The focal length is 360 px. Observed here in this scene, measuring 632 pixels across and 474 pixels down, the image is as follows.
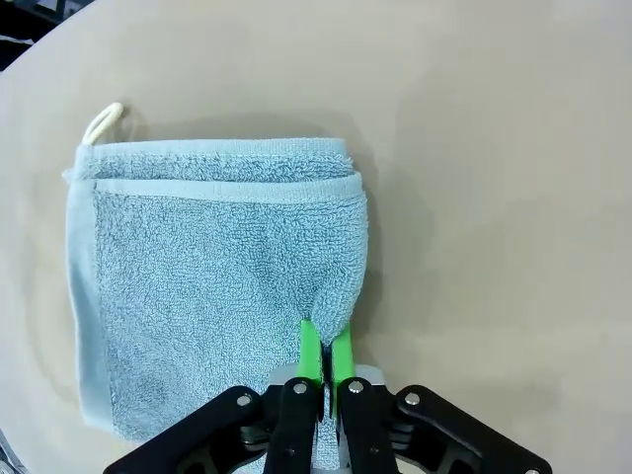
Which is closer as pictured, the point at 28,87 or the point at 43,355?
the point at 28,87

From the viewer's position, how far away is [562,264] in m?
0.131

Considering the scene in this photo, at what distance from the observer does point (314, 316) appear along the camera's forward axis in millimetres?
139

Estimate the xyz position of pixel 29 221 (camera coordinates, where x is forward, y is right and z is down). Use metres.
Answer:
(0.226, -0.239, -0.019)

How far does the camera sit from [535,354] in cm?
14.2

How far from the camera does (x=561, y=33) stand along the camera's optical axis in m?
0.109

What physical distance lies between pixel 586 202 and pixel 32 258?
1.232 ft

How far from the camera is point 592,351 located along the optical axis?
133 mm

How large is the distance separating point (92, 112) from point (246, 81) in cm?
11.3

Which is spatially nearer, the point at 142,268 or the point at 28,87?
the point at 142,268

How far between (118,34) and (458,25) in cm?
19.1

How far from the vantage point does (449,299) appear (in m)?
0.148

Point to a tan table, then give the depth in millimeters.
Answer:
(494,178), 133 millimeters

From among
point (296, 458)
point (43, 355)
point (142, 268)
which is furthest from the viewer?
point (43, 355)

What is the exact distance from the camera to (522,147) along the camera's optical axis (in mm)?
126

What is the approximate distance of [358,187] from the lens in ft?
0.431

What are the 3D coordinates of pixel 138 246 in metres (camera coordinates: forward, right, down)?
(0.158, -0.087, 0.001)

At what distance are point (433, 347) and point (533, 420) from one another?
7.5 cm
